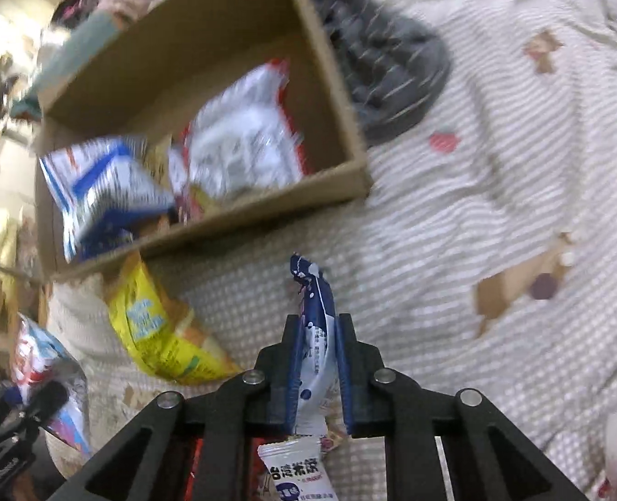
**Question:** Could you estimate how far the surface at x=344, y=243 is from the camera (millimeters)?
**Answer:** approx. 163 mm

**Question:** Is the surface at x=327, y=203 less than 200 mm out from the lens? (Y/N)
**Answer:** Y

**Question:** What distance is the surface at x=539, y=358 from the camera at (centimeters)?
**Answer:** approx. 10.5 cm

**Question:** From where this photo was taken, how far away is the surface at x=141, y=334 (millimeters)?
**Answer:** approx. 139 mm

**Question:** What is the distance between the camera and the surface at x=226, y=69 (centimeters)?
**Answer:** approx. 22.2 cm

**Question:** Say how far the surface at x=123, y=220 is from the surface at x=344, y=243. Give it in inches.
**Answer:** approx. 6.8 in

